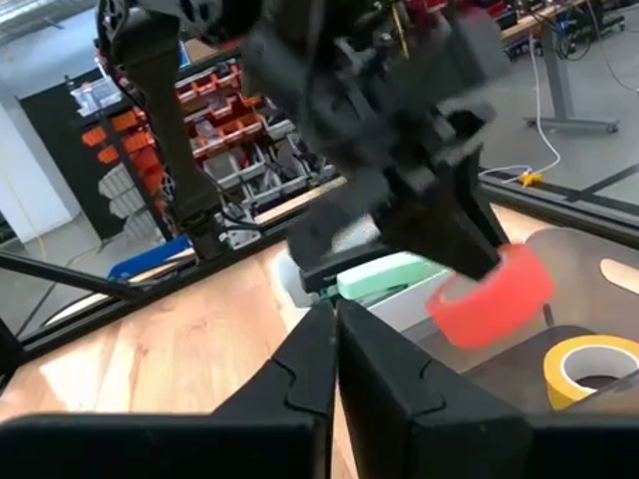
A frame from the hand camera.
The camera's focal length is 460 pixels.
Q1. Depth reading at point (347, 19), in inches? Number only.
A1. 9.0

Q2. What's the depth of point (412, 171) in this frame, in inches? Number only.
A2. 9.7

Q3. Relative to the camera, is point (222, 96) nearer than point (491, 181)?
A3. nope

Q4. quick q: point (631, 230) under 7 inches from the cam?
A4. nope

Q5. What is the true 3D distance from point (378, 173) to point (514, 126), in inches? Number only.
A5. 147.1

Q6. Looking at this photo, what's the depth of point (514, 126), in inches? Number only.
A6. 140.7

